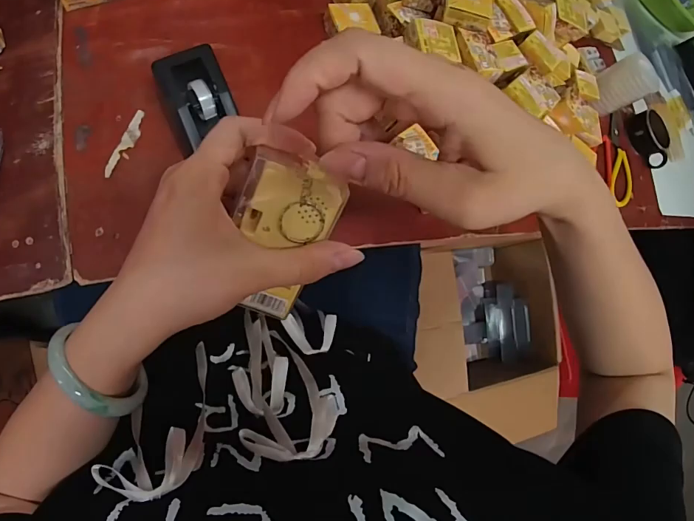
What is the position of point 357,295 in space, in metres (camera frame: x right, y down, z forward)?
(0.012, 0.040, 0.522)

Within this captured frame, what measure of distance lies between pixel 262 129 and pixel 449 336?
0.68 m

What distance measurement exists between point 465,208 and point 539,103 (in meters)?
0.35

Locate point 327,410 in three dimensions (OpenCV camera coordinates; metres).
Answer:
(-0.011, 0.094, 0.276)

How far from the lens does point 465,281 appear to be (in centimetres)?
108.3

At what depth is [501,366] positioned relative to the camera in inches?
44.45

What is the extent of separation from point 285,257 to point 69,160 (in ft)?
1.02

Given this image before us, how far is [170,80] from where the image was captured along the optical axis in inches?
14.51

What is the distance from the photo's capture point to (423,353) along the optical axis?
0.80 metres

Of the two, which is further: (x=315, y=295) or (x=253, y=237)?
(x=315, y=295)

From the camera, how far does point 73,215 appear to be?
15.16 inches

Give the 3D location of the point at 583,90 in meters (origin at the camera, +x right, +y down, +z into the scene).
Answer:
(0.333, -0.235, 0.526)

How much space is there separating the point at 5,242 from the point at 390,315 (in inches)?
17.27

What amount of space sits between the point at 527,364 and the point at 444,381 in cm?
40.5

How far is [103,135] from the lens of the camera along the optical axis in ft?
1.32

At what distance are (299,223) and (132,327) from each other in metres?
0.10

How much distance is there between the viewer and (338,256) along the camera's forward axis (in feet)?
0.78

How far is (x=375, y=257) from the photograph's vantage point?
543 millimetres

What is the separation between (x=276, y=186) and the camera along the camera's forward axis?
232 millimetres
